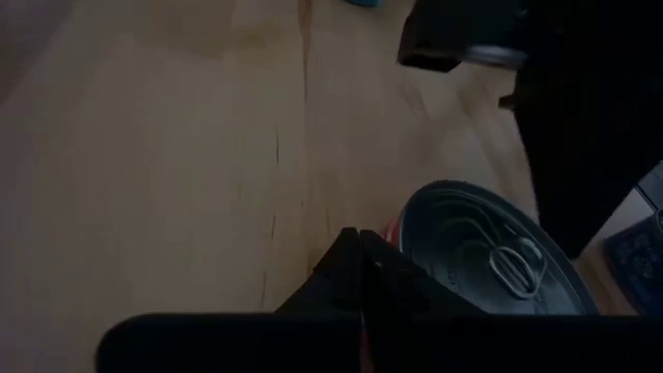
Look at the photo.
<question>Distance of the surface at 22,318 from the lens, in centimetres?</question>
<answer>8.2</answer>
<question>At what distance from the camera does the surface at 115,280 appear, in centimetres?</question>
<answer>9.5</answer>
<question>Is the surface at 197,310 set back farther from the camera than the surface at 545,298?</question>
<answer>no</answer>
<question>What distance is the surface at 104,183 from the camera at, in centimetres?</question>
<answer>11.1</answer>
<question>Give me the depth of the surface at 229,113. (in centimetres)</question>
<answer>15.5</answer>
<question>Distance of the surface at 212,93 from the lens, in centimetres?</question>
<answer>15.9</answer>
